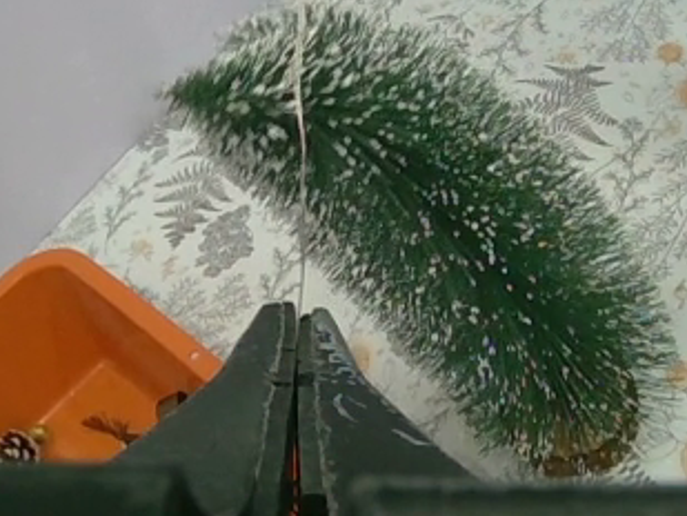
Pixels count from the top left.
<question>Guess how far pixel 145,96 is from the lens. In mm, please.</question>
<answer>834 millimeters from the camera.</answer>
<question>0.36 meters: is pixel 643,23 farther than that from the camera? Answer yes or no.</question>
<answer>yes</answer>
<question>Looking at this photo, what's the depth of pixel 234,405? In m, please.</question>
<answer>Pixel 234,405 sits about 0.106 meters away.</answer>
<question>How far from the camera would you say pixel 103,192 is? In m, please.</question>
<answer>Depth: 0.814 meters.</answer>
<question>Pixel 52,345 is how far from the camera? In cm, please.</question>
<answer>64.2 centimeters or so.</answer>
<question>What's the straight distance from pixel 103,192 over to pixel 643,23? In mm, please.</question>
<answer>Estimated: 503 millimeters.</answer>
